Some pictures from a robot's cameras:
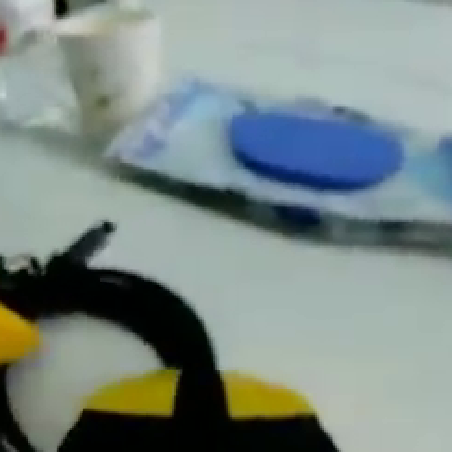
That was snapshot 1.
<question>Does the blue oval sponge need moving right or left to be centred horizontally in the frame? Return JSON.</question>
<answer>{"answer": "left"}</answer>
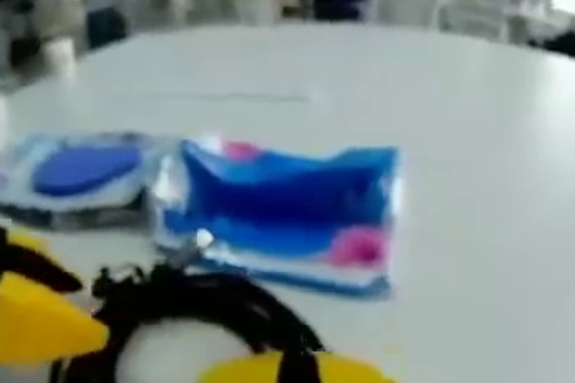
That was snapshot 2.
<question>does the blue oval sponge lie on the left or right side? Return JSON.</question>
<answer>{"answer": "left"}</answer>
